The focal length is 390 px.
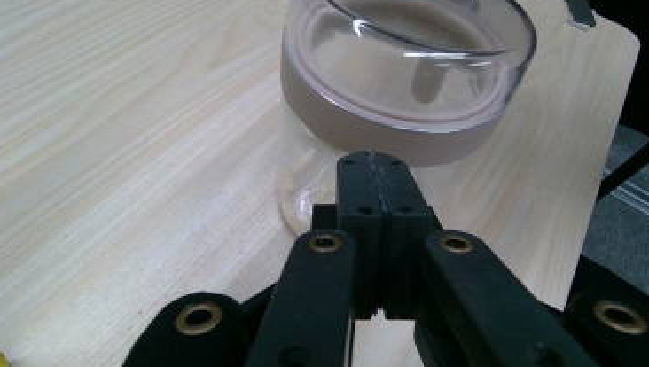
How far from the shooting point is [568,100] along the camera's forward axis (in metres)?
0.277

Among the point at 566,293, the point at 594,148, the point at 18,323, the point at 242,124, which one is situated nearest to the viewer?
the point at 18,323

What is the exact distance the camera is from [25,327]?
0.152m

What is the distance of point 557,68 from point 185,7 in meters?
0.293

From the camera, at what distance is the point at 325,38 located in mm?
124

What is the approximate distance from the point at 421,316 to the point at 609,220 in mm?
1228

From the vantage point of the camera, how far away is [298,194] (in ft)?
0.632

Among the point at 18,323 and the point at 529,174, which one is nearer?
the point at 18,323

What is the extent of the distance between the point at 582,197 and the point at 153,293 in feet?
0.776

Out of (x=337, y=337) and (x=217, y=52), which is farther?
(x=217, y=52)

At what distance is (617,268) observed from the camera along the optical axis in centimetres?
94.5

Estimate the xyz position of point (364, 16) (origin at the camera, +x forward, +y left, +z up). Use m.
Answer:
(0.144, -0.015, 0.063)

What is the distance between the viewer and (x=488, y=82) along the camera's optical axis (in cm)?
12.1

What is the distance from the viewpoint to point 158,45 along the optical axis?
0.258 metres

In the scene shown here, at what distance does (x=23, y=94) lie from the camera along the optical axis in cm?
21.9

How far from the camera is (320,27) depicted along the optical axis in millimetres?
125

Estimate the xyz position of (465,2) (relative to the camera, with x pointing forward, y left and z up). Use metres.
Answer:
(0.150, -0.056, 0.072)

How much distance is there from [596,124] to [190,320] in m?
0.302

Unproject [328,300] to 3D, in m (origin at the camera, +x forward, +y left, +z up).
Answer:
(0.060, -0.001, -0.018)

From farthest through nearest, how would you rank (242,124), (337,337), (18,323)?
1. (242,124)
2. (18,323)
3. (337,337)

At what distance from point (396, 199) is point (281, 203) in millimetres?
114

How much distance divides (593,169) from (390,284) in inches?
8.81

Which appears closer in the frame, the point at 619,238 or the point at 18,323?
the point at 18,323
